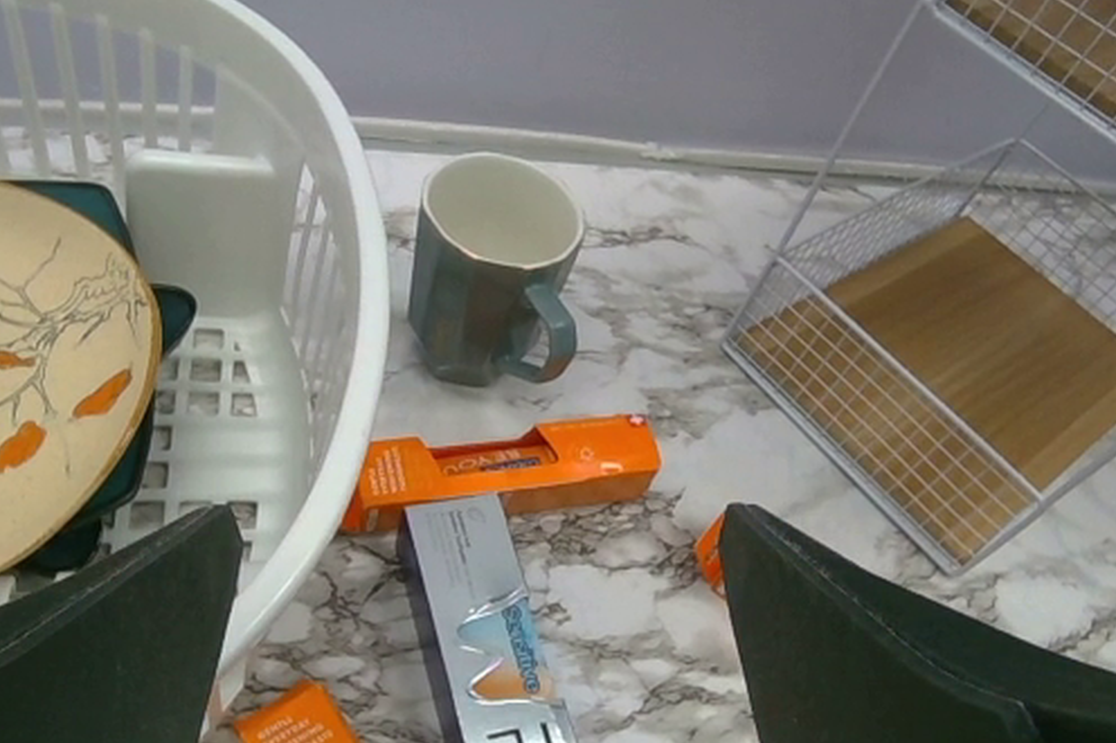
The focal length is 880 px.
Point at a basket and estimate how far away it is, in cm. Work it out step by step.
Pixel: (982, 336)
Endpoints: (866, 210), (1106, 460)
Apparent size = sqrt((1106 - 866)**2 + (460 - 210)**2) = 347 px
Physical size ~ 24.9 cm
Depth = focal length * physical size / apparent size = 880 * 24.9 / 347 = 63.1 cm
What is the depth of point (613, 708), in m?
0.418
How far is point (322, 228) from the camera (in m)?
0.390
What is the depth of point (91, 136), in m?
0.465
